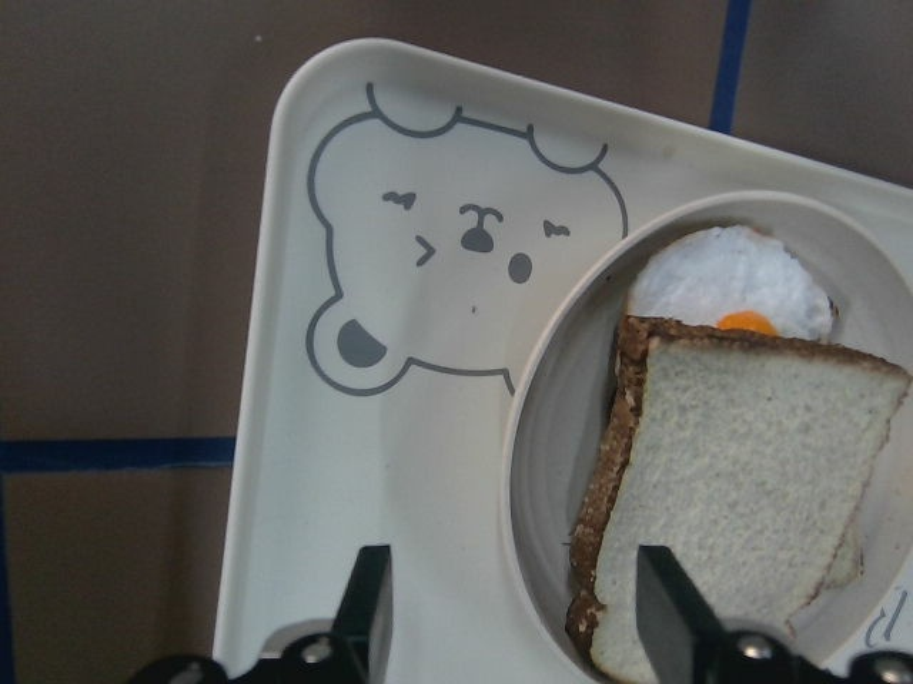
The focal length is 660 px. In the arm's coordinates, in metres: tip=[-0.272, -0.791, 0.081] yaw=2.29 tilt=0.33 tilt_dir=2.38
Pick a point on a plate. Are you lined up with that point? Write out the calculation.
Plate: at (565, 391)
Going straight down, the gripper lands at: (425, 492)
Error right in the image ~ 0.054 m
Error up in the image ~ 0.033 m
Image right, in the arm's axes = (cos(yaw), sin(yaw)) = (cos(2.29), sin(2.29)) = (-0.659, 0.752)
Image up, in the arm's axes = (-sin(yaw), cos(yaw)) = (-0.752, -0.659)
Move = error right * image right + error up * image up = 0.054 * (-0.659, 0.752) + 0.033 * (-0.752, -0.659) = (-0.060, 0.019) m
Goal = tip + move = (-0.272, -0.791) + (-0.060, 0.019) = (-0.332, -0.772) m
Distance to move = sqrt((-0.060)**2 + 0.019**2) = 0.063 m
Lined up (within 0.02 m)? 0.063 >= 0.02, so no
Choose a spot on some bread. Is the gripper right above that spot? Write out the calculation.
Bread: at (743, 438)
Going straight down, the gripper lands at: (425, 492)
Error right in the image ~ 0.100 m
Error up in the image ~ 0.019 m
Image right, in the arm's axes = (cos(yaw), sin(yaw)) = (cos(2.29), sin(2.29)) = (-0.659, 0.752)
Image up, in the arm's axes = (-sin(yaw), cos(yaw)) = (-0.752, -0.659)
Move = error right * image right + error up * image up = 0.100 * (-0.659, 0.752) + 0.019 * (-0.752, -0.659) = (-0.080, 0.063) m
Goal = tip + move = (-0.272, -0.791) + (-0.080, 0.063) = (-0.352, -0.728) m
Distance to move = sqrt((-0.080)**2 + 0.063**2) = 0.102 m
Lined up (within 0.02 m)? 0.102 >= 0.02, so no
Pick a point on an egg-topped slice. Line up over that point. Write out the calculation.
Egg-topped slice: at (733, 277)
Going straight down, the gripper lands at: (425, 492)
Error right in the image ~ 0.113 m
Error up in the image ~ 0.073 m
Image right, in the arm's axes = (cos(yaw), sin(yaw)) = (cos(2.29), sin(2.29)) = (-0.659, 0.752)
Image up, in the arm's axes = (-sin(yaw), cos(yaw)) = (-0.752, -0.659)
Move = error right * image right + error up * image up = 0.113 * (-0.659, 0.752) + 0.073 * (-0.752, -0.659) = (-0.129, 0.037) m
Goal = tip + move = (-0.272, -0.791) + (-0.129, 0.037) = (-0.401, -0.754) m
Distance to move = sqrt((-0.129)**2 + 0.037**2) = 0.134 m
Lined up to begin with (within 0.02 m)? 0.134 >= 0.02, so no
